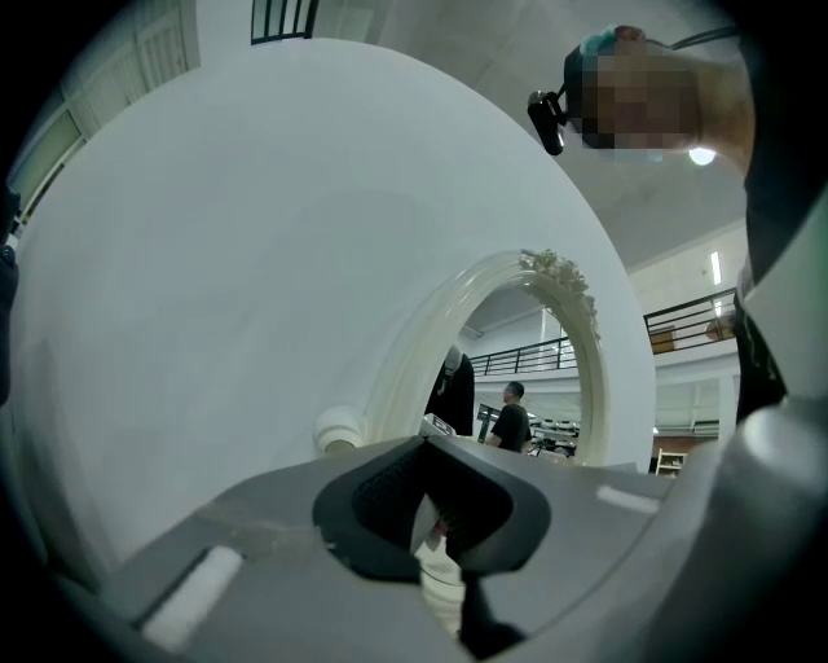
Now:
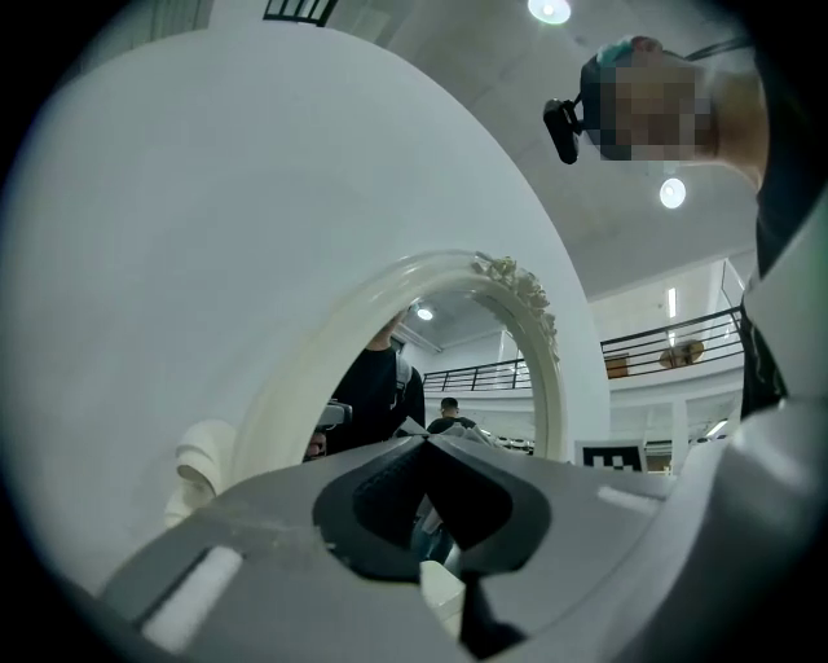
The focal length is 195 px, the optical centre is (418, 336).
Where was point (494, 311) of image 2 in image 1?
[539, 298]
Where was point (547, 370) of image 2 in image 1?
[591, 350]
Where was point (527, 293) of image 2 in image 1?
[568, 279]
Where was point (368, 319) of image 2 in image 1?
[454, 319]
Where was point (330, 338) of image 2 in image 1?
[432, 335]
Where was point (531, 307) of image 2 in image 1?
[572, 292]
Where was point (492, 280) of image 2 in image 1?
[537, 273]
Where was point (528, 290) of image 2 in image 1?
[569, 277]
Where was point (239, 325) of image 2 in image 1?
[358, 332]
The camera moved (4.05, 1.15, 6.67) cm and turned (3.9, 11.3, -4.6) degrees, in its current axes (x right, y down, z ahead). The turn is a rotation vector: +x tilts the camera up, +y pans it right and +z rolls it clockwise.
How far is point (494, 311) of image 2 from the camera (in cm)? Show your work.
Same point in image 1: (539, 298)
Lens distortion: too large to triangulate
Estimated depth ≈ 36.5 cm
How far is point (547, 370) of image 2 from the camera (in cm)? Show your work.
Same point in image 1: (591, 350)
Lens distortion: too large to triangulate
Estimated depth ≈ 36.8 cm
